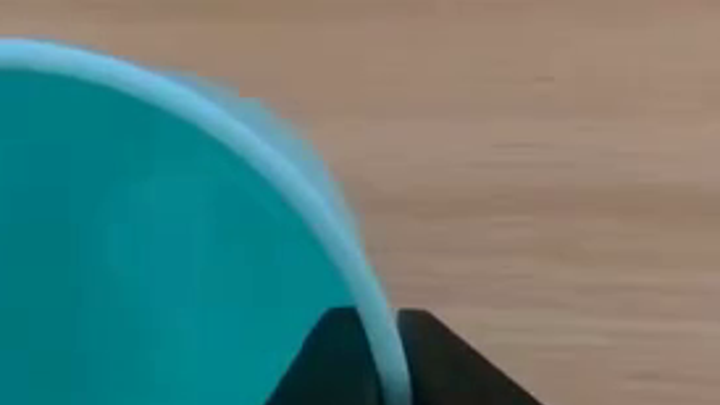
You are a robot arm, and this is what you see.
<question>Find the depth of the surface at (187, 14). Answer in centimeters. A rough figure will do.</question>
<answer>~23 cm.</answer>
<question>What's the camera depth reading for the surface at (445, 69) (centimeters)? A rough figure will do.</question>
<answer>~23 cm.</answer>
<question>What depth would a depth sensor at the camera report for the surface at (342, 111) (centimeters)? A rough figure will do.</question>
<answer>~22 cm.</answer>
<question>What depth would a depth sensor at the camera report for the surface at (652, 301) (centimeters)? A rough figure will do.</question>
<answer>~21 cm.</answer>
<question>distance from camera to the surface at (503, 248) (centimeters)? A rough figure will do.</question>
<answer>~22 cm.</answer>
<question>Are the camera and the surface at (484, 366) separated by more than 4 cm? (Y/N)</question>
<answer>Y.</answer>
<question>distance from camera to the surface at (337, 98) (centimeters)? A rough figure will do.</question>
<answer>~23 cm.</answer>
